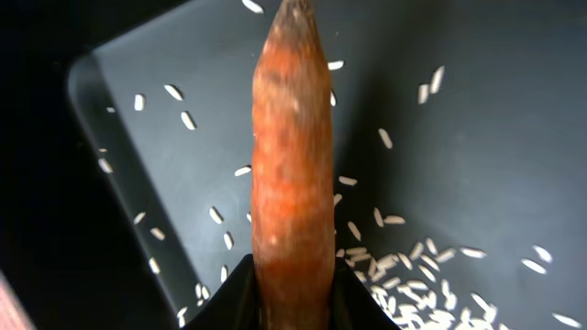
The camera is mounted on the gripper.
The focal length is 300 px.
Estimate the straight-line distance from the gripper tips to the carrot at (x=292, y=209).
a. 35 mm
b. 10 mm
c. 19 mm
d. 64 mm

a

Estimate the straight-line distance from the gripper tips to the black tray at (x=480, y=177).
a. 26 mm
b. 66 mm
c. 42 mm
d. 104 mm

b

